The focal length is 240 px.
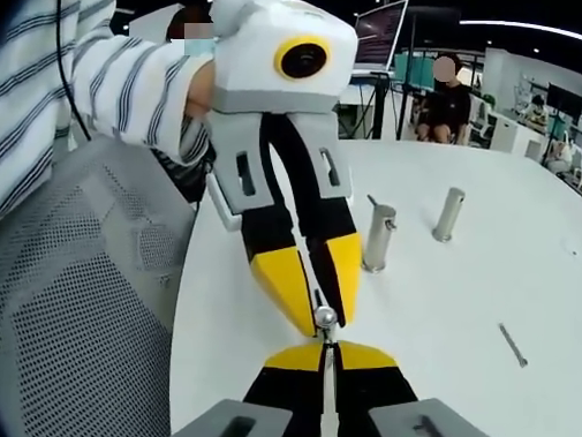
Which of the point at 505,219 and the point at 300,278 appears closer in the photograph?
the point at 300,278

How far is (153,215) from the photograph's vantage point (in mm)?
256

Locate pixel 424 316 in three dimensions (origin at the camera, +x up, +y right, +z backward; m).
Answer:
(-0.083, 0.112, -0.172)

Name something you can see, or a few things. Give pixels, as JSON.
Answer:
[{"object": "thin cotter pin", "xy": [326, 344]}]

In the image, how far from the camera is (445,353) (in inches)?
5.51

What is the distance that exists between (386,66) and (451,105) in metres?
1.69

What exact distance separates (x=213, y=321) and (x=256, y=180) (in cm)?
12.9

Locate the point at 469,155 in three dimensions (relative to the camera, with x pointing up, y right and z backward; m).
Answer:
(0.187, 0.486, -0.527)

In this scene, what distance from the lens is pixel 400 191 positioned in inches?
13.55

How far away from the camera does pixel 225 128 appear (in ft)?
0.41

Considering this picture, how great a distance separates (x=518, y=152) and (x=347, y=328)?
370.2cm

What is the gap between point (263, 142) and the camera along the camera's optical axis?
0.440 ft

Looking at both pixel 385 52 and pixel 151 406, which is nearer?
pixel 151 406

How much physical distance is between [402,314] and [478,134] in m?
3.73

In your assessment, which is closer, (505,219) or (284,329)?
(284,329)

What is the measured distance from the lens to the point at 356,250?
0.12 meters

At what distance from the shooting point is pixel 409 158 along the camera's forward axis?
1.527 feet

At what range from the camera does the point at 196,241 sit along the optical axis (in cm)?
26.8
